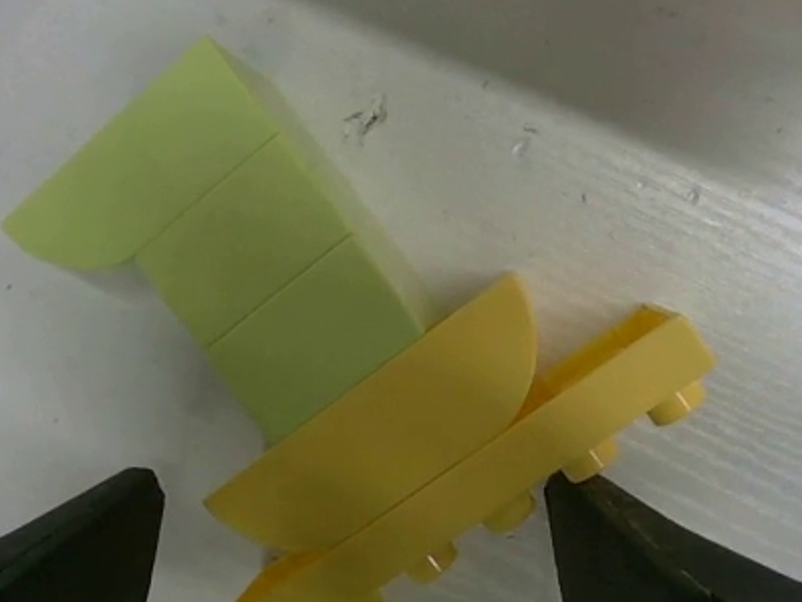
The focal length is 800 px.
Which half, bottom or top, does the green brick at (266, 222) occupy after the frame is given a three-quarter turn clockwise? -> bottom
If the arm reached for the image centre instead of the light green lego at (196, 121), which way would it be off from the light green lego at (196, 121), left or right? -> right
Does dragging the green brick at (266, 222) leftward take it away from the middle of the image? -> yes
